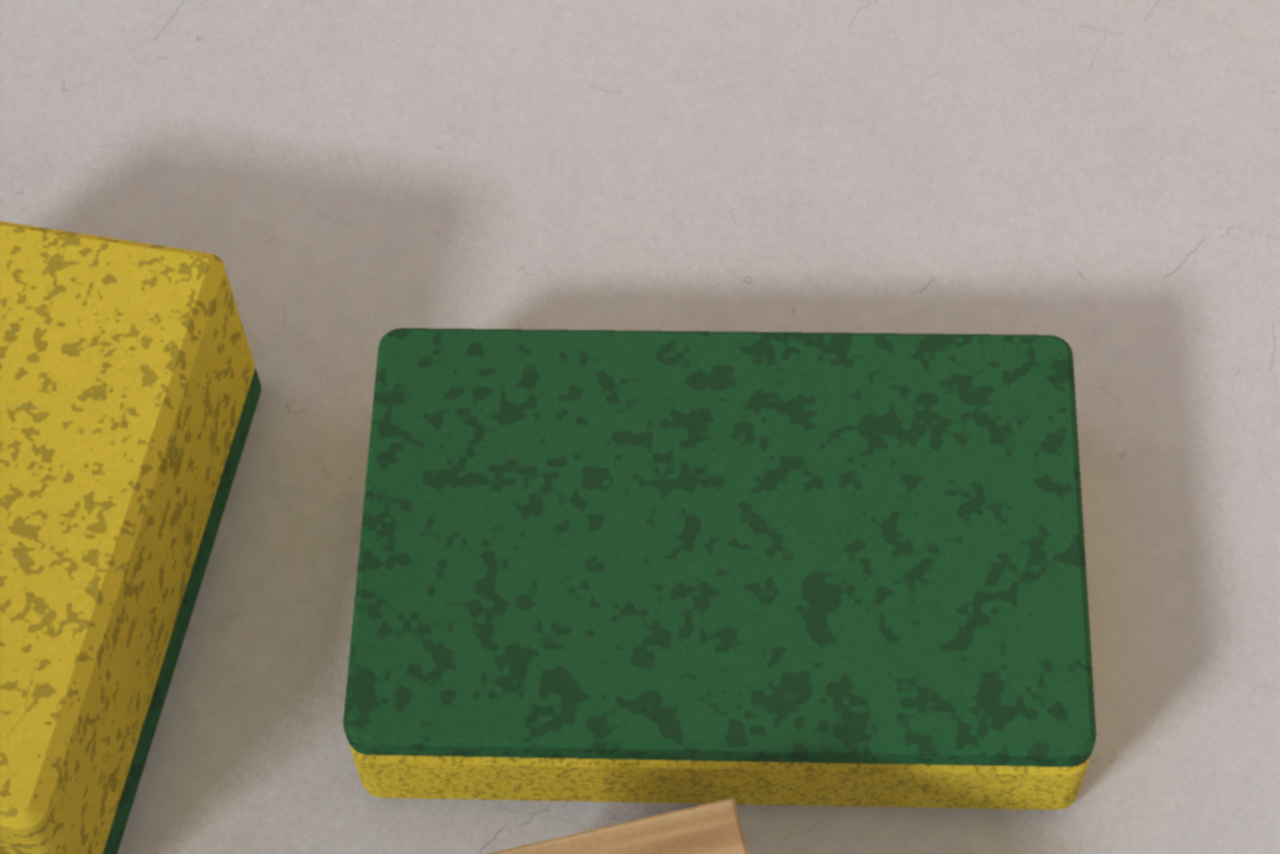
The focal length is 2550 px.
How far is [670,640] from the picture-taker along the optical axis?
37.7cm

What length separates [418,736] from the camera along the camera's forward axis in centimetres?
37.0

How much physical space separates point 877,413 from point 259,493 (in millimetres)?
103

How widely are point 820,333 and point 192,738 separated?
0.117 metres

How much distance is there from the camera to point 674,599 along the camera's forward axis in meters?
0.380

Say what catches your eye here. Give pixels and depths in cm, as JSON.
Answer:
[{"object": "sponge", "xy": [722, 570], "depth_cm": 38.2}]

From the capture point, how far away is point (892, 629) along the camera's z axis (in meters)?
0.377

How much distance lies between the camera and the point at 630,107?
0.455 metres

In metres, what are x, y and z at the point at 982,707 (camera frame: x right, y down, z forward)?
(0.050, 0.041, 0.370)

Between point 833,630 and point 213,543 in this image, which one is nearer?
point 833,630

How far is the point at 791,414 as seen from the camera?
39.5cm

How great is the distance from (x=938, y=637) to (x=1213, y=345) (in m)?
0.086

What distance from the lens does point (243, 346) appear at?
412 millimetres

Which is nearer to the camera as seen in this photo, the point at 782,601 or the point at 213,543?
the point at 782,601

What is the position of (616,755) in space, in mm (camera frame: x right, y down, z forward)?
(-3, 48, 372)

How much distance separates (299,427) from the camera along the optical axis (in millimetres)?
424

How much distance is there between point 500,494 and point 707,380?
37mm

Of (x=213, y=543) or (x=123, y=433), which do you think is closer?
(x=123, y=433)
